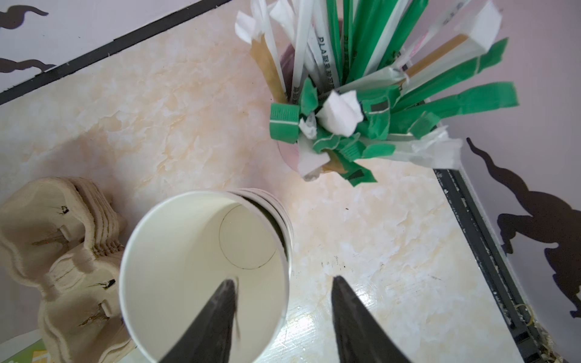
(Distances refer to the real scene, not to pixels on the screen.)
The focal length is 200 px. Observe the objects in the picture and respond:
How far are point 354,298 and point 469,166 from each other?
1.247ft

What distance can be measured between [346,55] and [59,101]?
0.442 metres

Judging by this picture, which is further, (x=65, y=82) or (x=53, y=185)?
(x=65, y=82)

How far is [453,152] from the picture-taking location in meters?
0.092

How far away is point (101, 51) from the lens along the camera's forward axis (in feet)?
1.141

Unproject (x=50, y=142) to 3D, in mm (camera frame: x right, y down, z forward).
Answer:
(-367, -44, 321)

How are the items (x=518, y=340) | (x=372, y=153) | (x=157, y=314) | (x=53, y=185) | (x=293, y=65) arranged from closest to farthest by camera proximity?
(x=372, y=153)
(x=157, y=314)
(x=293, y=65)
(x=53, y=185)
(x=518, y=340)

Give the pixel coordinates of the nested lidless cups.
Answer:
(189, 267)

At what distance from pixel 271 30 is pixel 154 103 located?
0.285 metres

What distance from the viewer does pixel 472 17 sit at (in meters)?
0.097

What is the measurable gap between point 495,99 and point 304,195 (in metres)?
0.225

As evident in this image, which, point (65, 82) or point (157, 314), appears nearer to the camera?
point (157, 314)

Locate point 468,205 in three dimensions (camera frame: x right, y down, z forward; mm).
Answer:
(313, 52, 339)

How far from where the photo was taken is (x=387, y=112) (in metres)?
0.113

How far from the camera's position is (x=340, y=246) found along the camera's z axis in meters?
0.297

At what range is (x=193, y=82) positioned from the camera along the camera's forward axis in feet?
1.061

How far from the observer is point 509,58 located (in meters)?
0.232

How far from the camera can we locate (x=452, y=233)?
293mm
